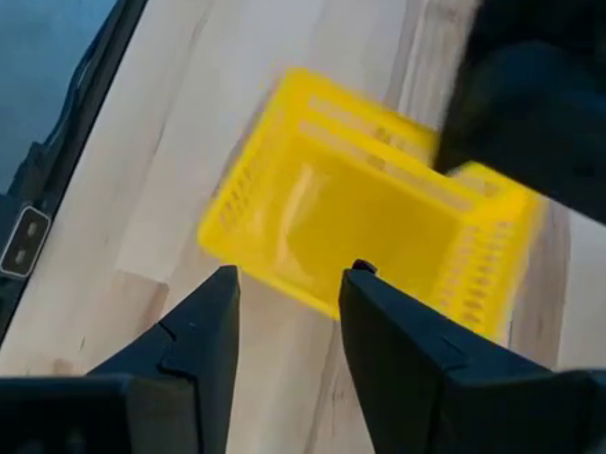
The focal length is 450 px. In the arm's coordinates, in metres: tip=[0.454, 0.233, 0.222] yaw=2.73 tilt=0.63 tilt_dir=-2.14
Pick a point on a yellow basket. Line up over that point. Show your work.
Yellow basket: pixel (331, 199)
Going straight down, the gripper lands at: (228, 311)
Offset right in the image ≈ 0.079 m
Offset up in the image ≈ 0.085 m
Image right, in the arm's axes = (cos(yaw), sin(yaw)) = (cos(2.73), sin(2.73)) = (-0.916, 0.400)
Image up, in the arm's axes = (-sin(yaw), cos(yaw)) = (-0.400, -0.916)
Move = offset right * image right + offset up * image up = 0.079 * (-0.916, 0.400) + 0.085 * (-0.400, -0.916) = (-0.106, -0.046) m
Target = tip + move = (0.454, 0.233) + (-0.106, -0.046) = (0.348, 0.187) m
Length of the move = sqrt((-0.106)^2 + (-0.046)^2) = 0.116 m
Lined up to begin with (within 0.02 m)? 0.116 >= 0.02, so no
